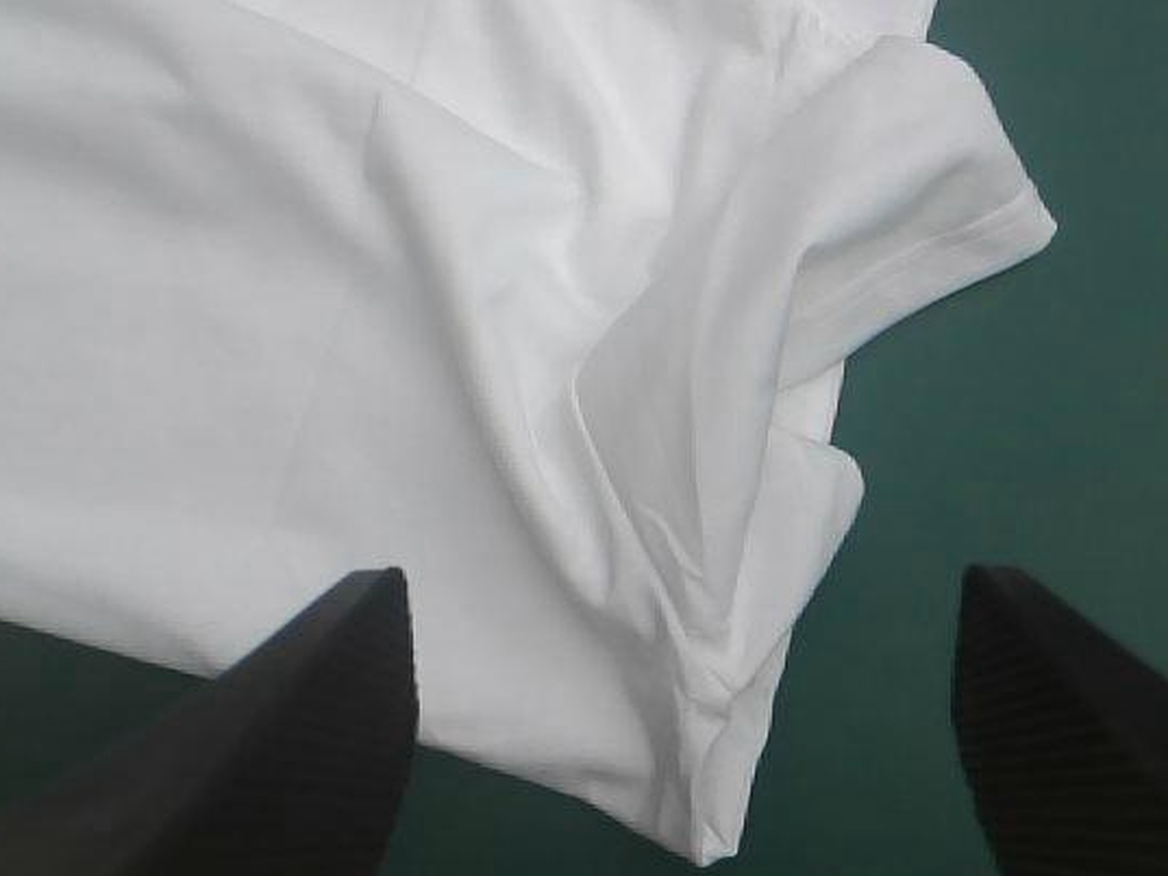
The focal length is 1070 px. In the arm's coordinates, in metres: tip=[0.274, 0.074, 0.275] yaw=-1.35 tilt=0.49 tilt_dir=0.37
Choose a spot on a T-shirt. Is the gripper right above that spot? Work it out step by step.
T-shirt: pixel (886, 218)
Spot straight below the gripper: (710, 564)
Error right in the image ≈ 0.047 m
Error up in the image ≈ 0.095 m
Image right, in the arm's axes = (cos(yaw), sin(yaw)) = (cos(-1.35), sin(-1.35)) = (0.219, -0.976)
Image up, in the arm's axes = (-sin(yaw), cos(yaw)) = (0.976, 0.219)
Move = error right * image right + error up * image up = 0.047 * (0.219, -0.976) + 0.095 * (0.976, 0.219) = (0.103, -0.025) m
New position = tip + move = (0.274, 0.074) + (0.103, -0.025) = (0.377, 0.049) m
Length of the move = sqrt(0.103^2 + (-0.025)^2) = 0.106 m
Lined up (within 0.02 m)? 0.106 >= 0.02, so no
